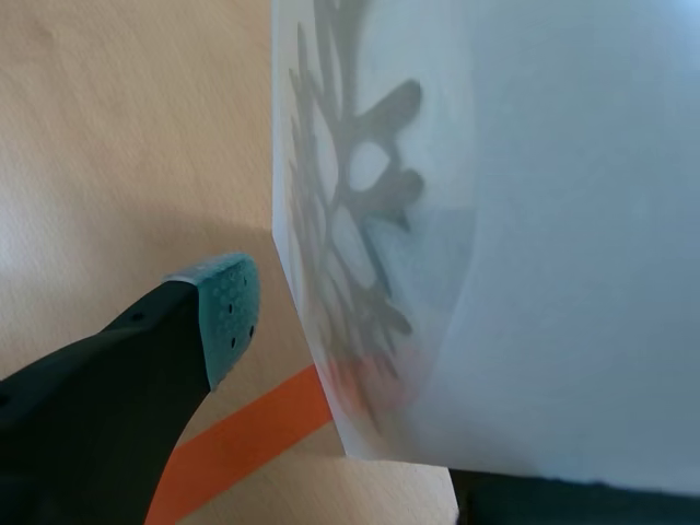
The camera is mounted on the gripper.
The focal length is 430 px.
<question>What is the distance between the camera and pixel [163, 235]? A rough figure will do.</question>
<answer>0.18 m</answer>
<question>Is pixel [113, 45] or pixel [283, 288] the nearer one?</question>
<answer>pixel [283, 288]</answer>
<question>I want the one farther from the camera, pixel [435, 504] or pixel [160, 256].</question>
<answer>pixel [160, 256]</answer>
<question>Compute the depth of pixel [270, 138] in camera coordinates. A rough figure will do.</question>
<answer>0.21 m</answer>
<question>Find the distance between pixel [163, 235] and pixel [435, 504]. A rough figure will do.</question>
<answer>0.15 m</answer>
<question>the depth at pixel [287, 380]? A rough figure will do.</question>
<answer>0.16 m</answer>
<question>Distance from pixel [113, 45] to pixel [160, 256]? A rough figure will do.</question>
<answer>0.13 m</answer>
